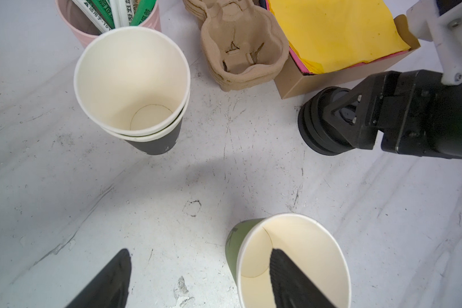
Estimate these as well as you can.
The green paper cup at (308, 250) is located 13.6 centimeters from the end effector's fingertips.
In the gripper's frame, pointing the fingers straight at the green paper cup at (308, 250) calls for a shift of 10.0 centimeters right and 7.1 centimeters down.
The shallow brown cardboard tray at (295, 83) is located 25.4 centimeters from the end effector's fingertips.
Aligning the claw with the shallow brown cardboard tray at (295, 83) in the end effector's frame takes 12.8 centimeters right and 4.8 centimeters up.
